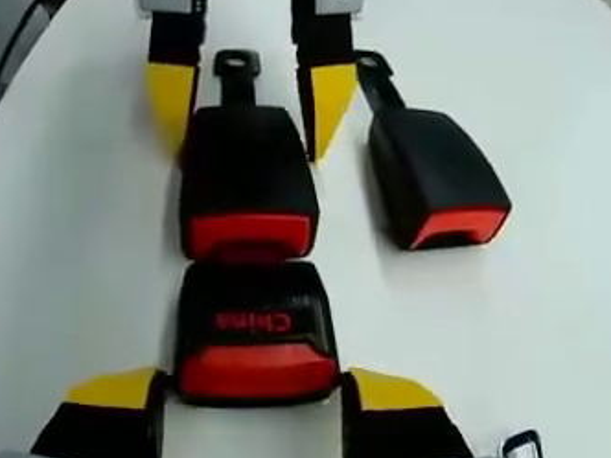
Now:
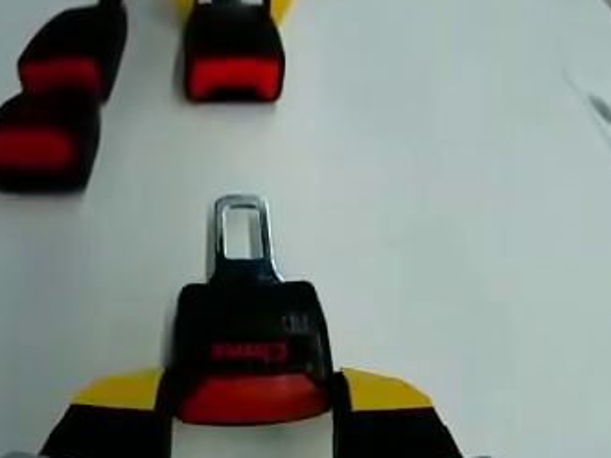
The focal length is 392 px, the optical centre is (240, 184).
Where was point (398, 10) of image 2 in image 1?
[522, 91]
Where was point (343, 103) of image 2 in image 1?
[528, 227]
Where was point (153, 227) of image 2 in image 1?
hidden
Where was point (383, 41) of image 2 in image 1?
[529, 137]
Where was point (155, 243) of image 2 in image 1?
hidden
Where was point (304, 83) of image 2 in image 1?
hidden
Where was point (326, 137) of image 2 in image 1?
[527, 272]
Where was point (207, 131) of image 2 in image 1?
[428, 286]
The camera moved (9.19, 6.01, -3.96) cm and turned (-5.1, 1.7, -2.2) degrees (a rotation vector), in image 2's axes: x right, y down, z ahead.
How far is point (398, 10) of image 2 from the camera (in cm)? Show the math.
In image 1: (522, 91)
Lens distortion: too large to triangulate
Estimated depth ≈ 29.4 cm
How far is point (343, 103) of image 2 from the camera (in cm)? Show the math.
In image 1: (528, 227)
Lens distortion: too large to triangulate
Estimated depth ≈ 21.7 cm
